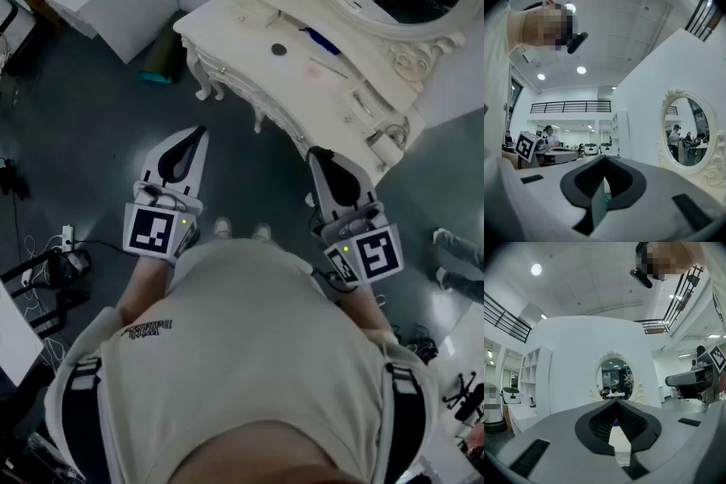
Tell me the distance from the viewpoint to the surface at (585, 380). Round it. 94 cm
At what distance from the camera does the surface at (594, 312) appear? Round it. 429 cm
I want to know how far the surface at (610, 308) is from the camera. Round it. 400 cm
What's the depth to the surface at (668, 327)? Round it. 226 cm
